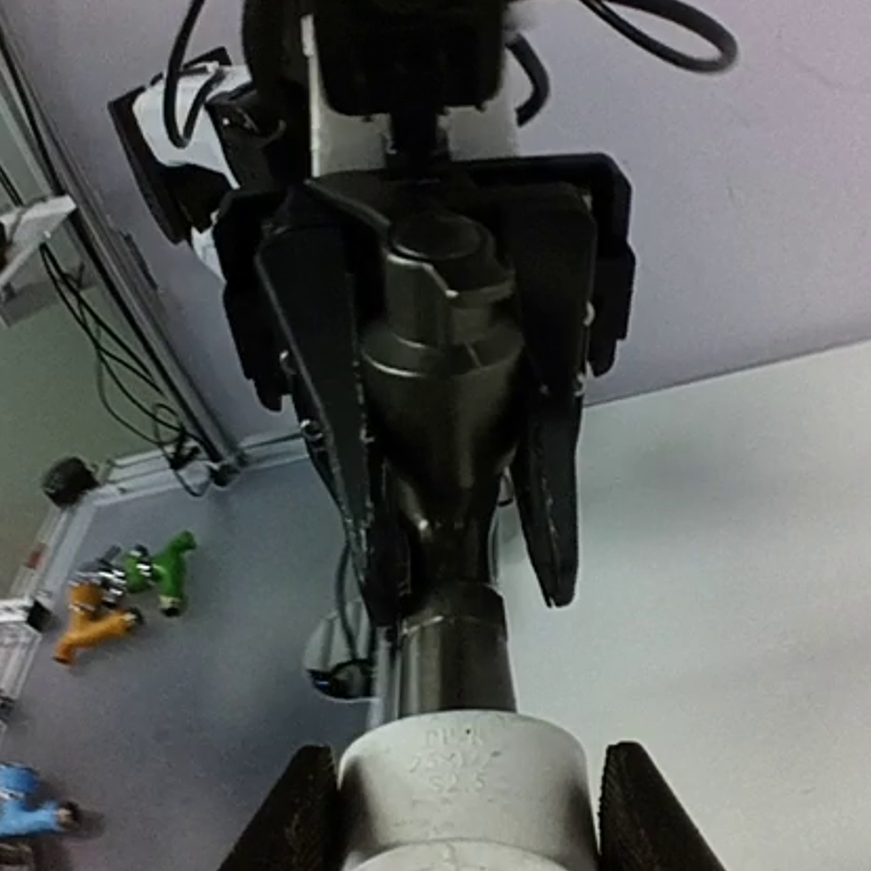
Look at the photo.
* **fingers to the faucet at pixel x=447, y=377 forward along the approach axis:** 4.5 centimetres
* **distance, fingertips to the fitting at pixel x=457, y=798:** 1.7 centimetres
